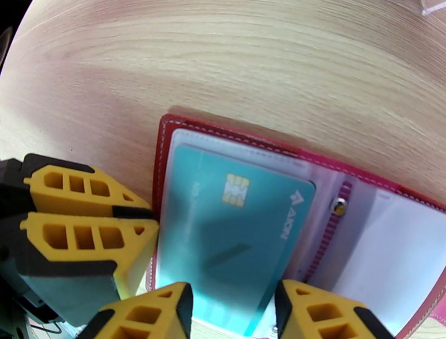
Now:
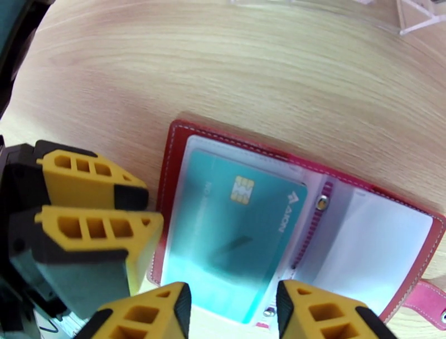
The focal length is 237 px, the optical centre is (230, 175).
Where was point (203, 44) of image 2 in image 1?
[199, 25]
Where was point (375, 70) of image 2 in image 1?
[399, 52]
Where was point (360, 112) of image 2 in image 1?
[385, 101]
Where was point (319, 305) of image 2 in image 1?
on the gripper
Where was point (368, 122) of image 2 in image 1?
[394, 113]
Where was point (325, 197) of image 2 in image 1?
[343, 201]
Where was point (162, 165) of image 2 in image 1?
[155, 164]
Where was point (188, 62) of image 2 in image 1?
[183, 45]
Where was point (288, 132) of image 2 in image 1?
[301, 124]
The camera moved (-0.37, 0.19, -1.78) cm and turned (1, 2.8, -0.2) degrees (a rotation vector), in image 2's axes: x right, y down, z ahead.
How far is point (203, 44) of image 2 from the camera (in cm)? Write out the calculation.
In image 1: (199, 25)
Lens distortion: too large to triangulate
Depth by eye ≈ 10.4 cm
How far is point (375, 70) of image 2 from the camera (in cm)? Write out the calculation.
In image 1: (399, 52)
Lens distortion: too large to triangulate
Depth by eye ≈ 8.4 cm
